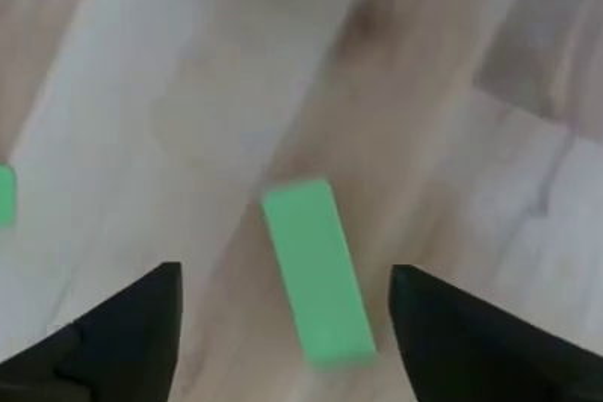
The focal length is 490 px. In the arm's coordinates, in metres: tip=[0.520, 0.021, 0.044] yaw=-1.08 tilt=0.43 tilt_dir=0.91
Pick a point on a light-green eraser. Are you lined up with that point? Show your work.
Light-green eraser: pixel (319, 278)
Where the gripper would land: (298, 265)
Gap right in the picture ~ 0.006 m
Gap up in the picture ~ -0.004 m
Picture right, in the arm's axes = (cos(yaw), sin(yaw)) = (cos(-1.08), sin(-1.08)) = (0.471, -0.882)
Picture up, in the arm's axes = (-sin(yaw), cos(yaw)) = (0.882, 0.471)
Move = gap right * picture right + gap up * picture up = 0.006 * (0.471, -0.882) + (-0.004) * (0.882, 0.471) = (-0.001, -0.007) m
Target = tip + move = (0.520, 0.021) + (-0.001, -0.007) = (0.519, 0.014) m
Distance to move = sqrt((-0.001)**2 + (-0.007)**2) = 0.007 m
Lined up (within 0.02 m)? 0.007 < 0.02, so yes
